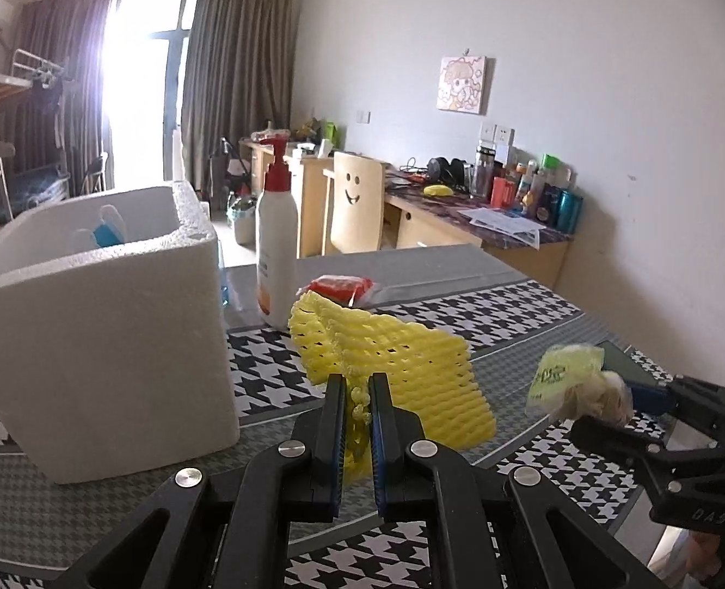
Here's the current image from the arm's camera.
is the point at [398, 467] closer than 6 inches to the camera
yes

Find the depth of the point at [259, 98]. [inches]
I'd estimate 119.4 inches.

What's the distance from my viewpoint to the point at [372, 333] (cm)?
It's 15.2 centimeters away.

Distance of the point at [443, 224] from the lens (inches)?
It's 34.1 inches away.

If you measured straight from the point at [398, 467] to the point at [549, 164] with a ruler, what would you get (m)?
Roughly 1.299 meters.

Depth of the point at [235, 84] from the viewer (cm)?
It's 281.7 centimeters away.

